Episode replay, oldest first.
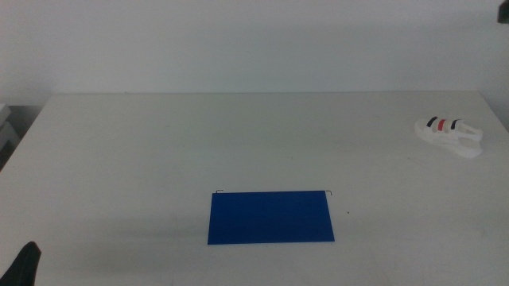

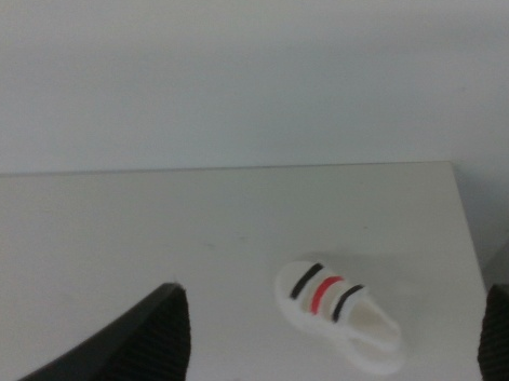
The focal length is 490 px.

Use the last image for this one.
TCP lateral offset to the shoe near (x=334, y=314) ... 13 millimeters to the right.
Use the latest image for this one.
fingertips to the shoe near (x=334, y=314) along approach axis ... 237 millimeters.
